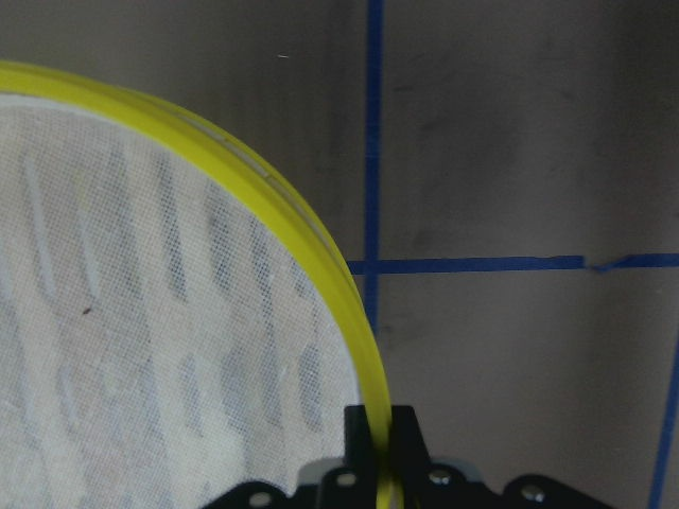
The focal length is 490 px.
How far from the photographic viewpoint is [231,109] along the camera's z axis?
319 millimetres

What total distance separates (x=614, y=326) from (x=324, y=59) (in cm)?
28.3

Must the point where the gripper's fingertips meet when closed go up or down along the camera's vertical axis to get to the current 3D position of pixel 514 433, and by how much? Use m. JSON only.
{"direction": "down", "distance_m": 0.081}

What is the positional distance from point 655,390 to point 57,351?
0.403 metres

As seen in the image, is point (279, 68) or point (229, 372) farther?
point (279, 68)

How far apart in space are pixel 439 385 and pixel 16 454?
0.878ft

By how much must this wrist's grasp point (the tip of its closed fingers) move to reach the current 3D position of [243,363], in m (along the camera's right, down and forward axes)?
(-0.049, -0.019, 0.021)

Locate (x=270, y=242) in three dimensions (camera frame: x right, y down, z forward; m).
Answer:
(-0.025, -0.003, 0.160)

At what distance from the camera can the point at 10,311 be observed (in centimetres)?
17.8

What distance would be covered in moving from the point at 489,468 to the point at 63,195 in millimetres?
358

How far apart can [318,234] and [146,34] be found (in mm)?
252

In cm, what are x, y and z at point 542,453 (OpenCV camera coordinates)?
(15.5, 15.9, 38.5)

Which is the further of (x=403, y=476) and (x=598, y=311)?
(x=598, y=311)

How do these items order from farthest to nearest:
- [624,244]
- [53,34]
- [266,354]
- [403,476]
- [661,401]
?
[661,401], [624,244], [53,34], [266,354], [403,476]

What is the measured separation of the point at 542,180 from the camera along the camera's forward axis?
0.338 metres

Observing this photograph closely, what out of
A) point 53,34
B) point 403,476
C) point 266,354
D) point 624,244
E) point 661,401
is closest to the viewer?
point 403,476

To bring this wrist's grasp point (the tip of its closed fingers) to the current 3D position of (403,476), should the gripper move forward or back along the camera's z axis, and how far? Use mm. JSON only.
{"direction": "back", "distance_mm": 41}

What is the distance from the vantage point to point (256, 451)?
7.36 inches

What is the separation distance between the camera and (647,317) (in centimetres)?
36.3

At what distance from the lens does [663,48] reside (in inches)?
12.67

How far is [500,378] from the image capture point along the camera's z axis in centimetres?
36.9

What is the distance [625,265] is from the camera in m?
0.353

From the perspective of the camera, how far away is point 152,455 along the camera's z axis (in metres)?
0.194

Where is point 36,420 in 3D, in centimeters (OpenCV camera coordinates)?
(-12.1, 6.6, 19.1)

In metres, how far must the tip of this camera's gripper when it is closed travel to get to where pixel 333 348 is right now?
0.032

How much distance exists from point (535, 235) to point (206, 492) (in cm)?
26.5

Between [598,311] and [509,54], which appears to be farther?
[598,311]
